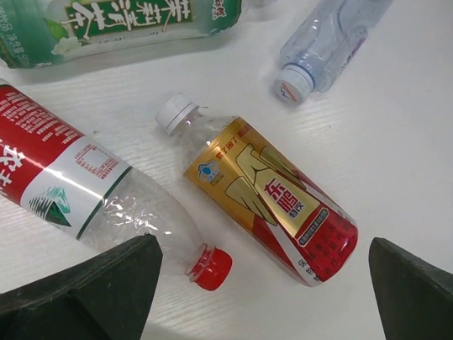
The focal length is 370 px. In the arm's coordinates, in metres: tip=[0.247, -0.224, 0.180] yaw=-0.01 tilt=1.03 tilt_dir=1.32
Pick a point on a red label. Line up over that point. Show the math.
Red label: pixel (6, 137)
Going straight down, the gripper lands at: (203, 239)
Error right in the picture ≈ -0.122 m
Error up in the picture ≈ 0.059 m
Picture right, in the arm's axes = (cos(yaw), sin(yaw)) = (cos(-0.01), sin(-0.01)) = (1.000, -0.010)
Picture up, in the arm's axes = (-sin(yaw), cos(yaw)) = (0.010, 1.000)
Move = error right × picture right + error up × picture up = -0.122 × (1.000, -0.010) + 0.059 × (0.010, 1.000) = (-0.121, 0.060) m
Target = tip + move = (0.247, -0.224) + (-0.121, 0.060) = (0.126, -0.164) m
Length of the move = √((-0.121)² + 0.060²) = 0.135 m
Lined up already (within 0.02 m)? 0.135 ≥ 0.02, so no
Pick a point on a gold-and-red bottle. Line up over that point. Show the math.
Gold-and-red bottle: pixel (236, 167)
Going straight down, the gripper lands at: (203, 239)
Error right in the picture ≈ 0.017 m
Error up in the picture ≈ 0.051 m
Picture right, in the arm's axes = (cos(yaw), sin(yaw)) = (cos(-0.01), sin(-0.01)) = (1.000, -0.010)
Picture up, in the arm's axes = (-sin(yaw), cos(yaw)) = (0.010, 1.000)
Move = error right × picture right + error up × picture up = 0.017 × (1.000, -0.010) + 0.051 × (0.010, 1.000) = (0.018, 0.051) m
Target = tip + move = (0.247, -0.224) + (0.018, 0.051) = (0.265, -0.173) m
Length of the move = √(0.018² + 0.051²) = 0.054 m
Lined up already (within 0.02 m)? 0.054 ≥ 0.02, so no
